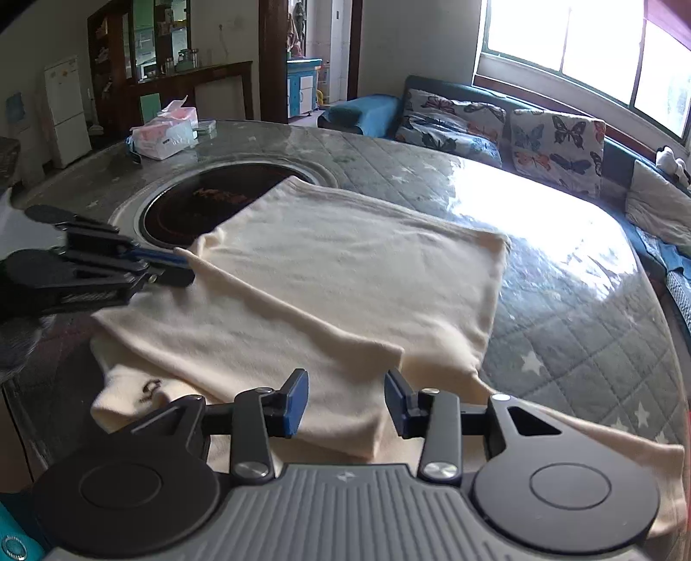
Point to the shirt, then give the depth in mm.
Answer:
[346,268], 276 mm

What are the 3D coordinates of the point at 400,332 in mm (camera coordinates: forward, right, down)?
(226, 39, 24)

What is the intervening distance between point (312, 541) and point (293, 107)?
353.3cm

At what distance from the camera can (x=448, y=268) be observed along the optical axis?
28.3 cm

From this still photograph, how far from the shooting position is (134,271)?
0.584 feet

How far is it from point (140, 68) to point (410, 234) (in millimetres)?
4829

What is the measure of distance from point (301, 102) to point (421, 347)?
3.559 metres

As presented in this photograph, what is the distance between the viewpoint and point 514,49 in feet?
5.649

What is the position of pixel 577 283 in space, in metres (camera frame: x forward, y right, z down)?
(0.291, 0.260, -0.017)

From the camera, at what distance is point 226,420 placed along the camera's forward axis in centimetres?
8.1

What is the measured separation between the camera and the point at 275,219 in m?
0.335

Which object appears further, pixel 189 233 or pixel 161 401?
pixel 189 233

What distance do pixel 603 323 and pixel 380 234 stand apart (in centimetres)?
25.5

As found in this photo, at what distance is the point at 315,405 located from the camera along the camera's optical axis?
0.180 meters

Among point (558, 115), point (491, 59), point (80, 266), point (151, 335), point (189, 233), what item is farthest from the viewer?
point (491, 59)

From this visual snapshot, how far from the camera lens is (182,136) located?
1.664 ft

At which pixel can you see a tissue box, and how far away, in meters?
(162, 136), 0.475 meters

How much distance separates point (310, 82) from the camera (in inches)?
117.37

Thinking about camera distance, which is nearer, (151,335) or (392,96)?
(151,335)

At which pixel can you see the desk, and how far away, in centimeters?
(562, 311), 25.8 centimeters

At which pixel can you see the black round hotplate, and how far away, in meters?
[194,207], 0.369 meters
